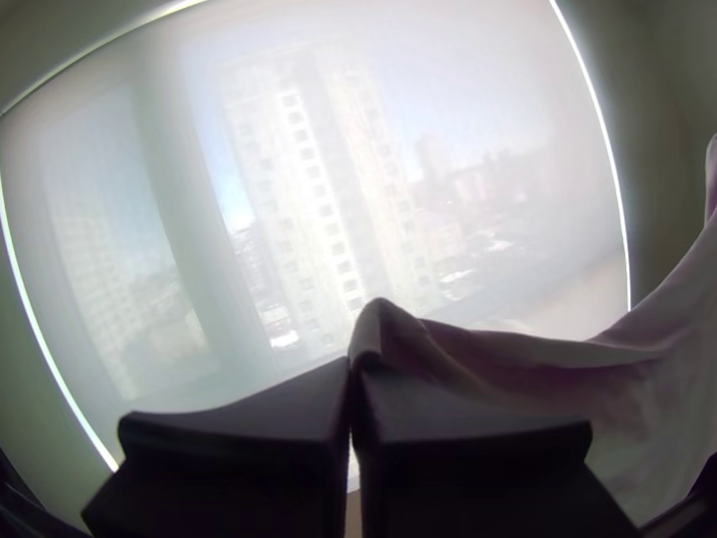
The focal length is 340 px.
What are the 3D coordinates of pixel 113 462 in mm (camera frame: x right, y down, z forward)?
(-728, 573, 703)

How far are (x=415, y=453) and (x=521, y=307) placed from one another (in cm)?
103.2

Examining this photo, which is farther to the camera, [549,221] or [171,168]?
[549,221]

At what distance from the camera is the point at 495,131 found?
2.794 ft

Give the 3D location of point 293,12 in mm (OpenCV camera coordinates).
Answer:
(-164, -663, 694)

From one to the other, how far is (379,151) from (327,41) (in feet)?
1.065

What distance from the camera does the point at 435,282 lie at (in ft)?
2.847

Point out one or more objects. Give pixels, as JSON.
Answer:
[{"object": "shirt", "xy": [675, 368]}]

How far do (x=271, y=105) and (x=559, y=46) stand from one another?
1.013 meters

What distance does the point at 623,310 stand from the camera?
1.070 metres

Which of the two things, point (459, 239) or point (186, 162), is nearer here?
point (186, 162)

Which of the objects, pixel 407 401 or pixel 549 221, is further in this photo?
pixel 549 221

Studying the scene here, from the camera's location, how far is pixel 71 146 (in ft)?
1.992

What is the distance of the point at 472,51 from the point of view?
807mm

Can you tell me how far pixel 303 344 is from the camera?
80.7 centimetres

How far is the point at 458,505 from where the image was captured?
0.035m

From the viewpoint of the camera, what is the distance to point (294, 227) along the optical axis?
77.0 cm

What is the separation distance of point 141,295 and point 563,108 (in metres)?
1.346
